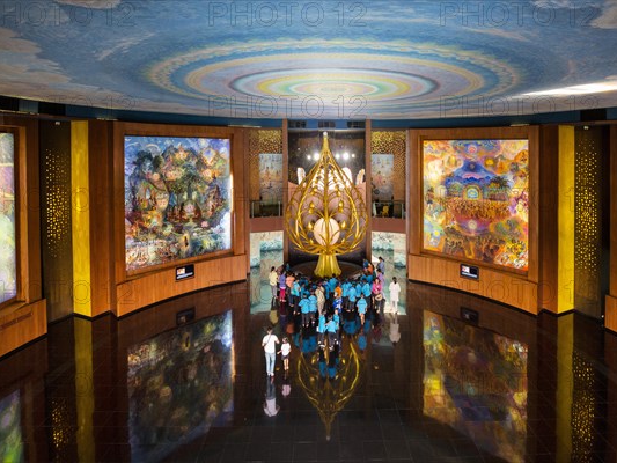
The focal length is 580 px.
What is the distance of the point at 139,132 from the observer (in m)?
14.3

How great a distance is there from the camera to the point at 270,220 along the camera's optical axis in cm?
2104

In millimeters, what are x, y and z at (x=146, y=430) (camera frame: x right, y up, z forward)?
(-2276, -2789, 8273)

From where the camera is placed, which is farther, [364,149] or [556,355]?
[364,149]

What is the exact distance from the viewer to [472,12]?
15.0ft

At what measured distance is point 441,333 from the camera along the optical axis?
40.9 feet

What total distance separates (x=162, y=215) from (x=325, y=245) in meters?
4.35

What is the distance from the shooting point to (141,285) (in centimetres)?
1457

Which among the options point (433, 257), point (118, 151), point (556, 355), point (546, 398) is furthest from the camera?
point (433, 257)

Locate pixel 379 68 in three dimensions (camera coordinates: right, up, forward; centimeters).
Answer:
(92, 211, 758)

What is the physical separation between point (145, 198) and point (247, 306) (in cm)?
374

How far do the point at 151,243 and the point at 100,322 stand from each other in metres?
2.49

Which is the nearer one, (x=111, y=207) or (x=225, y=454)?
(x=225, y=454)

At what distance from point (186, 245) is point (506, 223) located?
28.2 ft

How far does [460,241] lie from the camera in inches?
646

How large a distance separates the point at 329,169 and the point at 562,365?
25.9 feet

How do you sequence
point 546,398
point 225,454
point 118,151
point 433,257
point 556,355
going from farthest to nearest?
point 433,257 → point 118,151 → point 556,355 → point 546,398 → point 225,454

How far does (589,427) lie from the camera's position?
8154 mm

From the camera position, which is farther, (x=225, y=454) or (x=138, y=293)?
(x=138, y=293)

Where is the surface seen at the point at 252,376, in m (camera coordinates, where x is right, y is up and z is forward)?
(-0.96, -2.51, 10.15)

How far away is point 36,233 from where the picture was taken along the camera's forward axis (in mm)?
12249

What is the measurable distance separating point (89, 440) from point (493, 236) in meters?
11.1

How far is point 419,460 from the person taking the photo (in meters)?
7.39
